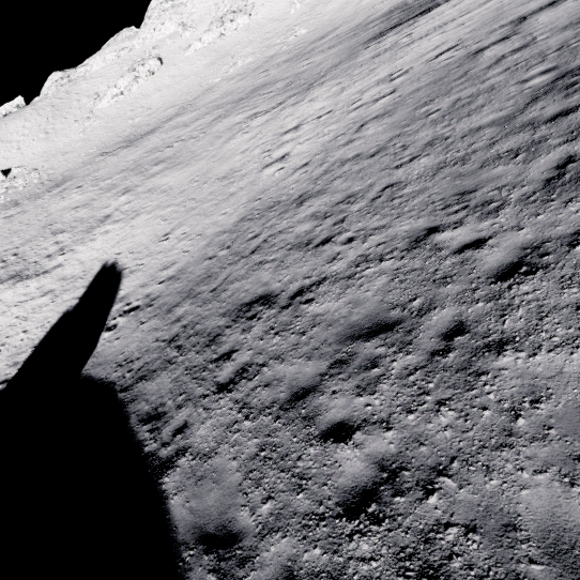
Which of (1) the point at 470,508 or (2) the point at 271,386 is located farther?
(2) the point at 271,386

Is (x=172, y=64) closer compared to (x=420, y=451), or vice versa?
(x=420, y=451)

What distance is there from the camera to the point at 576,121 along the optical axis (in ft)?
24.0

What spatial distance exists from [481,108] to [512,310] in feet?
25.0

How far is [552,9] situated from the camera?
11980 millimetres

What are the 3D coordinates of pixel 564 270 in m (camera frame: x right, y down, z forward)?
(3.93, -0.29, 5.13)

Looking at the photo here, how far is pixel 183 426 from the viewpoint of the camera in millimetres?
7631

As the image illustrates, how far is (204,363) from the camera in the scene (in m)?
9.03

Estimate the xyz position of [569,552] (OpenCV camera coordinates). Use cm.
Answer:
(243, 229, 316)

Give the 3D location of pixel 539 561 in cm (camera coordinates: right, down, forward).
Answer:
(222, 241, 322)

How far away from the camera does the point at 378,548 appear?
156 inches

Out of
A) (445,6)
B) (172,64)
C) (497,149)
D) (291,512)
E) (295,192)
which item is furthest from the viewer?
(172,64)

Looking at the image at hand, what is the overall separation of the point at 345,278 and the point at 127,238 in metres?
18.2

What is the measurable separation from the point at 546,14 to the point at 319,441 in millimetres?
15790

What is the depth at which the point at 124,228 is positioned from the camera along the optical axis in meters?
23.0

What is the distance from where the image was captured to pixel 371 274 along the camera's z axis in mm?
7676

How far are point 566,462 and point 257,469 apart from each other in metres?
4.10

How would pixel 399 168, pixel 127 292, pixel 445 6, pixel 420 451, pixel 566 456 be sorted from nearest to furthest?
1. pixel 566 456
2. pixel 420 451
3. pixel 399 168
4. pixel 127 292
5. pixel 445 6

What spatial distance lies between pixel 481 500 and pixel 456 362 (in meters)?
1.80

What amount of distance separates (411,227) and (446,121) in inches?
194

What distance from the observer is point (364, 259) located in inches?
324

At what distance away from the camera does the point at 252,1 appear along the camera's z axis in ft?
174
